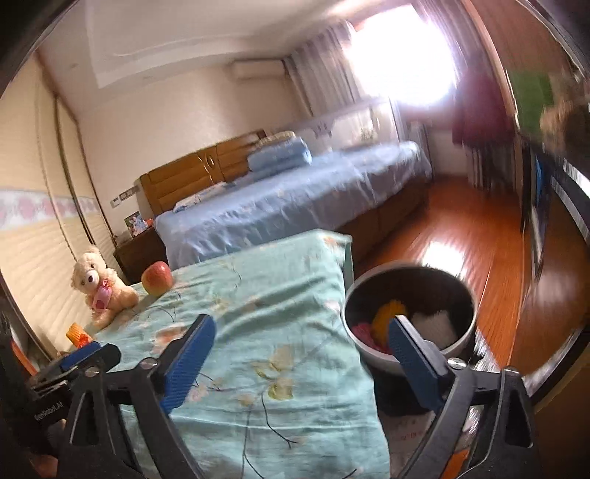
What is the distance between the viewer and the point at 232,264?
0.54 m

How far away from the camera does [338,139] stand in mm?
2086

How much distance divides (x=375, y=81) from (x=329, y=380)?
291.6cm

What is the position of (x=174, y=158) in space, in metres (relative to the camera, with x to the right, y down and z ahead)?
(-1.489, -1.128, 2.241)

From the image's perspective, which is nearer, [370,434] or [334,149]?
[370,434]

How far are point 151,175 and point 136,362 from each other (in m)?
2.49

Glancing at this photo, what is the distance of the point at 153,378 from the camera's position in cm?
6.1

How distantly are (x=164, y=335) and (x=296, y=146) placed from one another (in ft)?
5.79

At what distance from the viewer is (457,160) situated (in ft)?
6.10

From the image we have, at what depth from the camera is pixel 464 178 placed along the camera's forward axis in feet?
6.24

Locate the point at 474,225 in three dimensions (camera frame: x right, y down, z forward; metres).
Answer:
(1.156, -0.183, 1.167)

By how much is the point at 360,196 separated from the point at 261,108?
2.64 metres

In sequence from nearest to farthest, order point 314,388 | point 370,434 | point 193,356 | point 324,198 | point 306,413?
1. point 193,356
2. point 370,434
3. point 306,413
4. point 314,388
5. point 324,198

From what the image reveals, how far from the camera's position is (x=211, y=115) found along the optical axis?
2.39 m

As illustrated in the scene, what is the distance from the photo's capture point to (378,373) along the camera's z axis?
236 millimetres

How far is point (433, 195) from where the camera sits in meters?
1.76

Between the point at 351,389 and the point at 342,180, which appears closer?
the point at 351,389
